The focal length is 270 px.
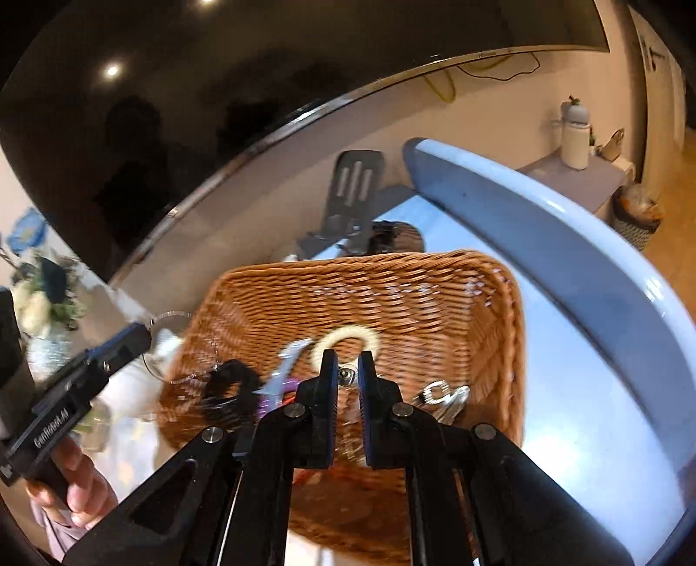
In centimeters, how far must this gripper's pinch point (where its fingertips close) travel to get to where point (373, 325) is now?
9.6

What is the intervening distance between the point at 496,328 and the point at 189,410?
273 mm

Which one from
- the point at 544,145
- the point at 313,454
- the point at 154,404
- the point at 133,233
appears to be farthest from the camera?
the point at 544,145

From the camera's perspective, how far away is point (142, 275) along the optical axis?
0.32 metres

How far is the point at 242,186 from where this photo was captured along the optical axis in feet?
0.99

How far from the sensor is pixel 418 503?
0.04m

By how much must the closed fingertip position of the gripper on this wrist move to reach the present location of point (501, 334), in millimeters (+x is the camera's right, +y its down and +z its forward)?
(87, -11, 4)

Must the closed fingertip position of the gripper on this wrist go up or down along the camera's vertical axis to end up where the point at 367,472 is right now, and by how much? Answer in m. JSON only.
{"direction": "down", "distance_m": 0.090}

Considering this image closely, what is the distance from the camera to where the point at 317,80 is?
0.543ft

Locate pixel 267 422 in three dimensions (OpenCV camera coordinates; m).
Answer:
(-0.024, 0.040, 0.071)

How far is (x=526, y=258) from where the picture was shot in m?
0.19

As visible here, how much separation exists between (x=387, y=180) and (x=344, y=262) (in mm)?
213

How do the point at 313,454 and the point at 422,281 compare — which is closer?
the point at 313,454

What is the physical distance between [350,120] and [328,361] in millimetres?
302

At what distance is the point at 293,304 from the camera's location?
0.845ft

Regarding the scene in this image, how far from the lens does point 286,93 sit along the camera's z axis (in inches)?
6.51

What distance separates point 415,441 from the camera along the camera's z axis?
6.7cm

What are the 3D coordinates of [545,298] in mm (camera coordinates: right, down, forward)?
(168, 7, 182)

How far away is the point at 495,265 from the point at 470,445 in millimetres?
122

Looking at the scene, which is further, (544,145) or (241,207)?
(544,145)

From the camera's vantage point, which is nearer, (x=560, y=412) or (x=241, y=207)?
(x=560, y=412)

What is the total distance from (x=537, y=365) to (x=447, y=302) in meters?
0.09

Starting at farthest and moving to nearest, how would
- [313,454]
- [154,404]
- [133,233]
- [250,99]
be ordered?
[154,404], [133,233], [250,99], [313,454]

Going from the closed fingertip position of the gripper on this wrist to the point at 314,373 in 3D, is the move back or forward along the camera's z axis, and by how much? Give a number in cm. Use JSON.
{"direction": "forward", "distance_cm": 7.9}

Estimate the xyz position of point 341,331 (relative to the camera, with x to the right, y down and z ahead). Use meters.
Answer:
(-0.005, 0.035, 0.225)

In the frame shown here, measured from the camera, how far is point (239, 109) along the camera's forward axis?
0.530 ft

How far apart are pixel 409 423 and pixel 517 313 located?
9.7cm
